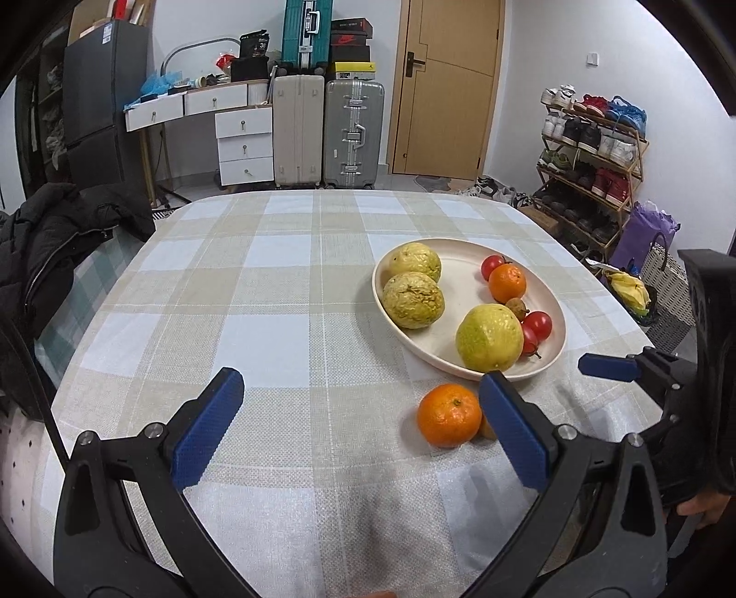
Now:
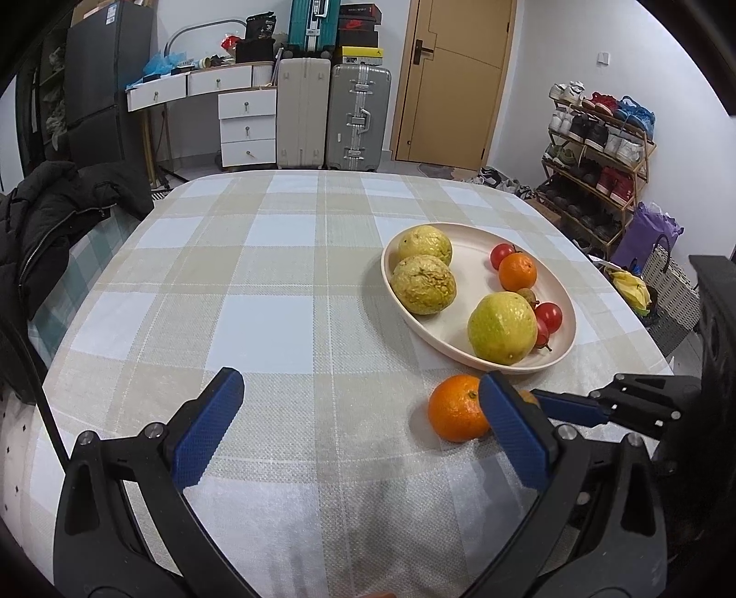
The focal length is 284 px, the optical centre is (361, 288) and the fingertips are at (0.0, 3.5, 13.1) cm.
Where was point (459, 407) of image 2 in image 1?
[445, 415]
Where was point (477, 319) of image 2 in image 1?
[463, 331]
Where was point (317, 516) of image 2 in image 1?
[314, 518]
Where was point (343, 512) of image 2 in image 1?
[339, 515]
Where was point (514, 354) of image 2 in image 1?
[499, 364]
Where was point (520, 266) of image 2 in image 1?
[509, 276]
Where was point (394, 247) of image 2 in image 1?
[385, 265]
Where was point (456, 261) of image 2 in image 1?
[446, 275]
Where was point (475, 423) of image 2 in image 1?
[462, 429]
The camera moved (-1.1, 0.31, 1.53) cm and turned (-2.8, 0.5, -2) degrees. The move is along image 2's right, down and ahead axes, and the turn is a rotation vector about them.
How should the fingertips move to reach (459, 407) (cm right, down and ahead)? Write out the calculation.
Match in image 1: (445, 415)
Lens distortion: too large to triangulate
Estimated depth ≈ 17.1 cm
Right of the camera ≈ 6.7 cm
Down from the camera ≈ 8.0 cm
Offset = (right, down, depth) - fingertips = (6.7, 8.0, 17.1) - (0.0, 3.5, 13.1) = (6.7, 4.5, 4.0) cm
Is that point where the fingertips would close? no
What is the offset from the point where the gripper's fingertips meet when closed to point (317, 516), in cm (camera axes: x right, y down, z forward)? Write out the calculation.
Match in image 1: (314, 518)
Lens distortion: too large to triangulate
Estimated depth ≈ 13.7 cm
Right of the camera ≈ -2.8 cm
Down from the camera ≈ 14.6 cm
Offset = (right, down, depth) - fingertips = (-2.8, 14.6, 13.7) - (0.0, 3.5, 13.1) = (-2.8, 11.1, 0.6) cm
Is that point where the fingertips would close? no
